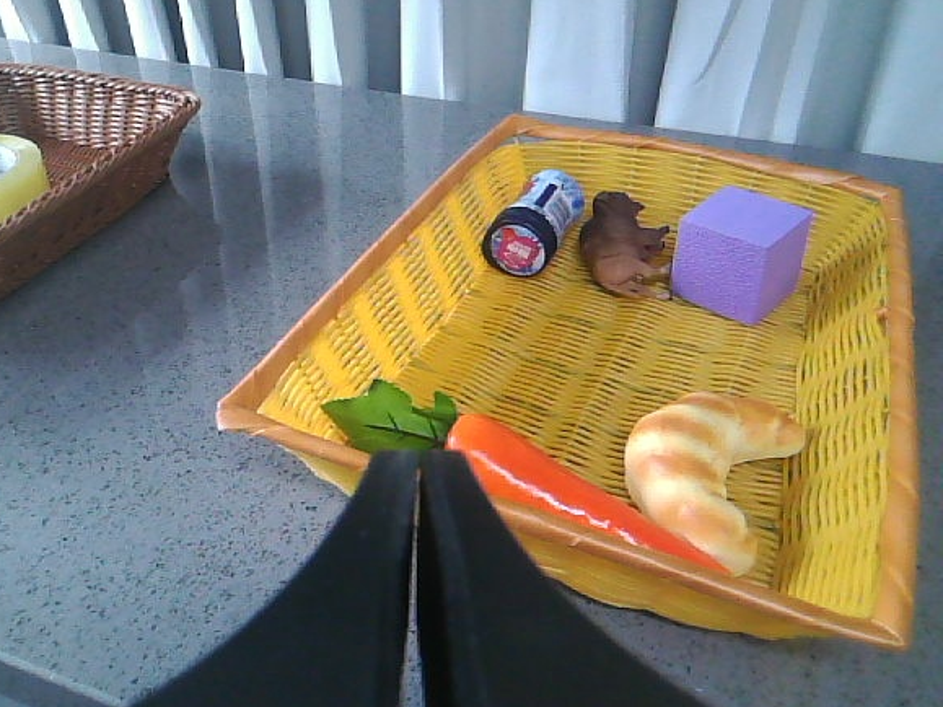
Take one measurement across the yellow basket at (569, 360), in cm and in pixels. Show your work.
Actual size ~ 29.0 cm
Edge pixels: (308, 313), (915, 425)
Size in pixels = sqrt((915 - 308)**2 + (425 - 313)**2) = 617 px
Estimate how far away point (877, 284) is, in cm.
48.1
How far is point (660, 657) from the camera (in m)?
0.351
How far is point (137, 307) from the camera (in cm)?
56.1
